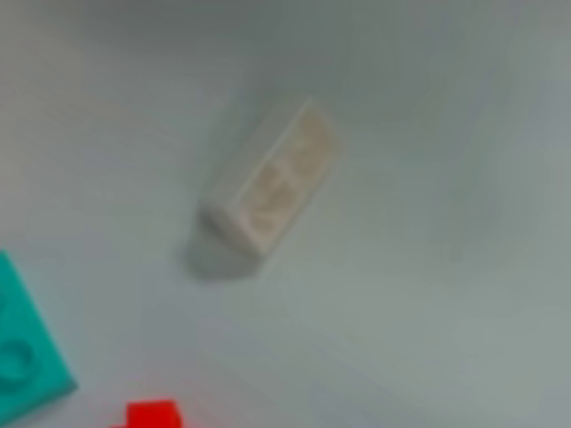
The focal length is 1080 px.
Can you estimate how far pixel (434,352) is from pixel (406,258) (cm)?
2.2 centimetres
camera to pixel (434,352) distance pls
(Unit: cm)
22.4 centimetres
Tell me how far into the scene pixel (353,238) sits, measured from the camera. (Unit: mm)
233 millimetres
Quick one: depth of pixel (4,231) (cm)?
23.3 centimetres
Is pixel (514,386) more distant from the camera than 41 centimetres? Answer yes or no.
No
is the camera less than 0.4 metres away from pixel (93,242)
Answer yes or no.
Yes
